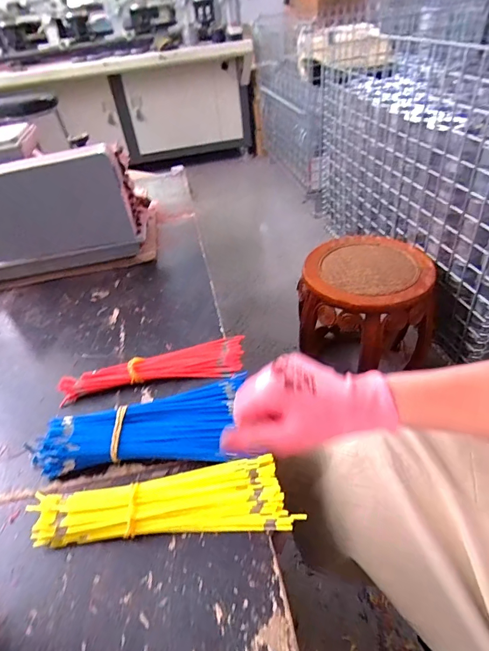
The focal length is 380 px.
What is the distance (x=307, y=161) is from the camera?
190.2 centimetres

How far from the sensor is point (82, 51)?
2.28 meters

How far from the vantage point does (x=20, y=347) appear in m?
0.60

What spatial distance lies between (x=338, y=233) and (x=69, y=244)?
3.607 ft

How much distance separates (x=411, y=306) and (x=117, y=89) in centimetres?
226.9

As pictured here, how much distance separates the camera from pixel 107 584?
342mm

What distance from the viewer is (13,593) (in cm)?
34.7

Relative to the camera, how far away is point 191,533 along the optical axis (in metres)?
0.37

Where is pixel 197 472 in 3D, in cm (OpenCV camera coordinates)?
(-4.8, 15.0, 39.4)

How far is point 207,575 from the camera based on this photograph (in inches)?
13.32

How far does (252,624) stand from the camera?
30.9 cm

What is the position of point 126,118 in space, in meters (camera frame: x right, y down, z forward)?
(-0.752, -1.323, 2.458)

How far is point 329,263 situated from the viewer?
99.7cm

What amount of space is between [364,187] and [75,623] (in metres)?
1.25

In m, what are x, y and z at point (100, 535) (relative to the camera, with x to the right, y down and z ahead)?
(-0.136, 0.199, 0.364)

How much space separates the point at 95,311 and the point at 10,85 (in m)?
2.26

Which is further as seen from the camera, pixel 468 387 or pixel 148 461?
pixel 148 461

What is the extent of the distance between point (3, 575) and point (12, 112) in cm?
192.9

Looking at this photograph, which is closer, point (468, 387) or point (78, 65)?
point (468, 387)

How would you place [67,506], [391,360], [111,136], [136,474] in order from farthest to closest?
[111,136] > [391,360] > [136,474] > [67,506]

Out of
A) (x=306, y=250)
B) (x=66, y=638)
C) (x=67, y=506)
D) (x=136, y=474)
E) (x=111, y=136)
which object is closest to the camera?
(x=66, y=638)

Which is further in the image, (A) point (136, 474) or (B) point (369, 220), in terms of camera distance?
(B) point (369, 220)

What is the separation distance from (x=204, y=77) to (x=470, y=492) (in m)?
2.57
